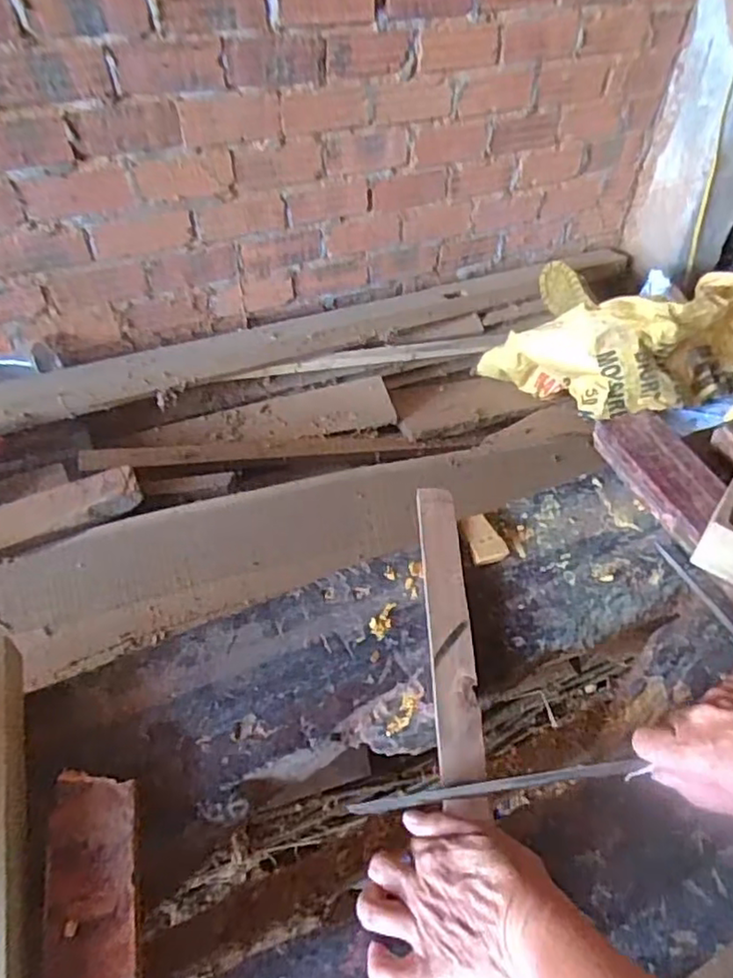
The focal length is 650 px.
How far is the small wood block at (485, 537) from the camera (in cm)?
64.8
